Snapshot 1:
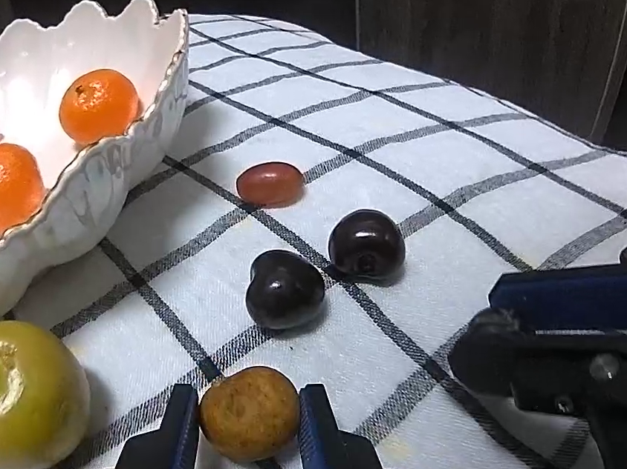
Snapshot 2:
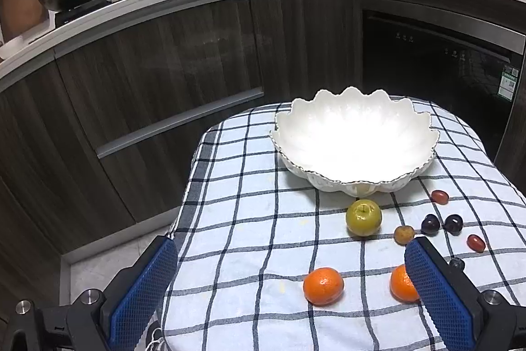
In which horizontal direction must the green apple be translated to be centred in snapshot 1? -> Right.
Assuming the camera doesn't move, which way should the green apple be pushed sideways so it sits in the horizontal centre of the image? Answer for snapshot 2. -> Left.
